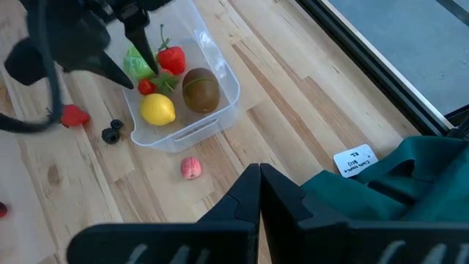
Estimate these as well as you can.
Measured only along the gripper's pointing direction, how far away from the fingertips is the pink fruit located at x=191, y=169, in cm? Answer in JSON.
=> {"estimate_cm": 19.3}
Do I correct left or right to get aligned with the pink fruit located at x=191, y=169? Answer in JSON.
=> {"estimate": "left"}
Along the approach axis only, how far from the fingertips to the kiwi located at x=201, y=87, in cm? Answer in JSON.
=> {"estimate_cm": 23.8}
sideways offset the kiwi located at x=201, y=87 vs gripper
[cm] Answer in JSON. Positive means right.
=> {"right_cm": -6.1}
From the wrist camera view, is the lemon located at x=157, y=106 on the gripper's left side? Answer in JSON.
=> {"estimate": true}
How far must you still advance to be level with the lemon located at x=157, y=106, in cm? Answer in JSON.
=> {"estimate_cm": 23.1}
